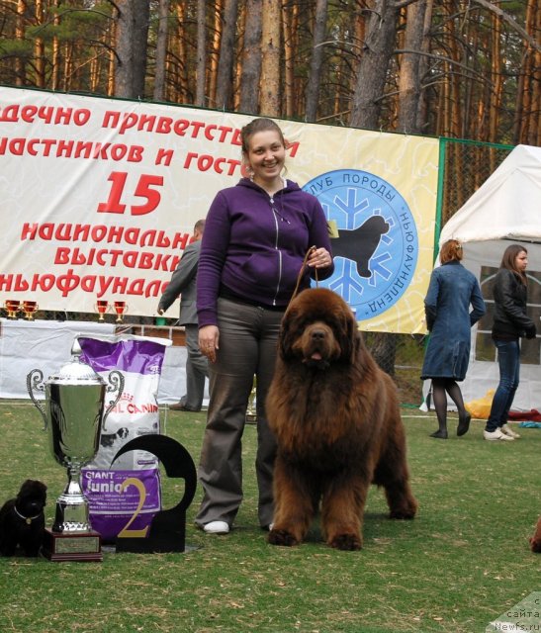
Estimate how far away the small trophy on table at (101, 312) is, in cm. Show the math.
Edge pixels: (102, 300), (102, 321)
Physical span ≈ 23.0 cm
Span in the image = 321 − 300 = 21 px
Focal length ≈ 1050 px
Depth = focal length × physical span / span in the image = 1050 × 23.0 / 21 = 1150.0 cm
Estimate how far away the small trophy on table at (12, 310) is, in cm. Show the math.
Edge pixels: (12, 299), (12, 319)
Physical span ≈ 20.1 cm
Span in the image = 319 − 299 = 20 px
Depth = focal length × physical span / span in the image = 1050 × 20.1 / 20 = 1055.2 cm
